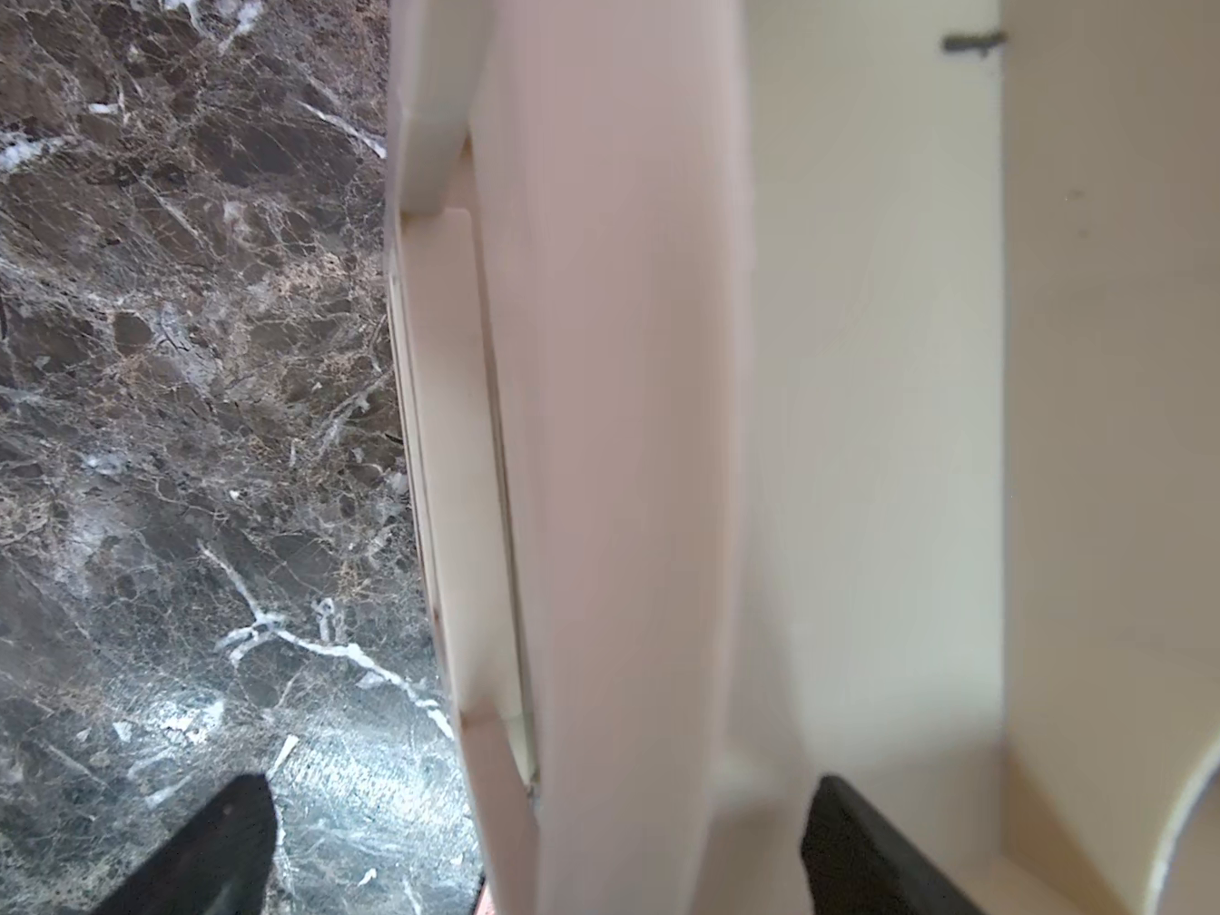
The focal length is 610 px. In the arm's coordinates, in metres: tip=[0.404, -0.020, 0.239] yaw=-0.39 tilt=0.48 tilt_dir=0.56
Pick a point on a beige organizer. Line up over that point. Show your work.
Beige organizer: at (914, 366)
Going straight down, the gripper lands at: (406, 533)
Offset right in the image ≈ 0.061 m
Offset up in the image ≈ 0.064 m
Image right, in the arm's axes = (cos(yaw), sin(yaw)) = (cos(-0.39), sin(-0.39)) = (0.925, -0.380)
Image up, in the arm's axes = (-sin(yaw), cos(yaw)) = (0.380, 0.925)
Move = offset right × image right + offset up × image up = 0.061 × (0.925, -0.380) + 0.064 × (0.380, 0.925) = (0.081, 0.036) m
New position = tip + move = (0.404, -0.020) + (0.081, 0.036) = (0.485, 0.016) m
Length of the move = √(0.081² + 0.036²) = 0.089 m
Lined up to begin with (within 0.02 m)? 0.089 ≥ 0.02, so no
